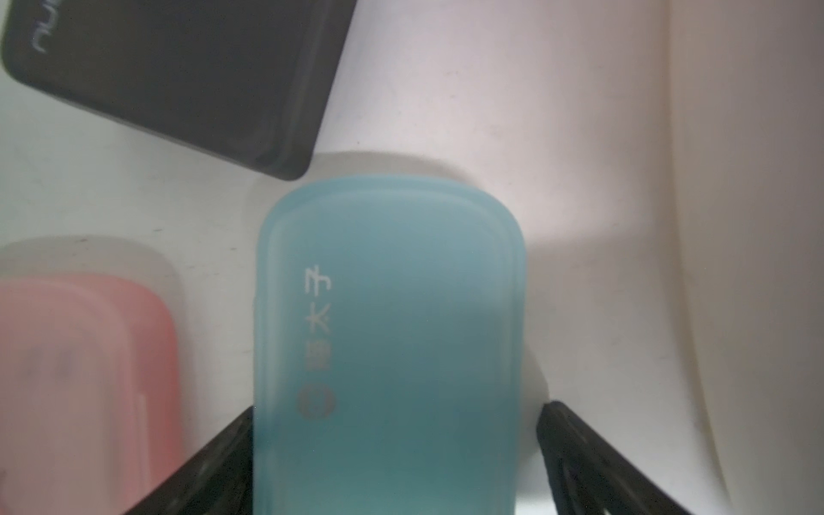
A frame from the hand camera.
**Question:** Let me know the depth of the pink case @ (80, 378). (in centimetres)
**Answer:** 8.4

**Question:** How far should I advance the hand so its fingertips are level with the black case @ (179, 80) (centimetres)?
**Answer:** 1.1

**Question:** Looking at the image, does the black case @ (179, 80) sit to the right of the end effector?
**Answer:** No.

**Question:** Where does the pink case @ (80, 378) sit, left or right, with respect to the gripper?
**Answer:** left

**Question:** camera view, up or down, to get the fingers pointed at the pink case @ (80, 378)
**Answer:** up

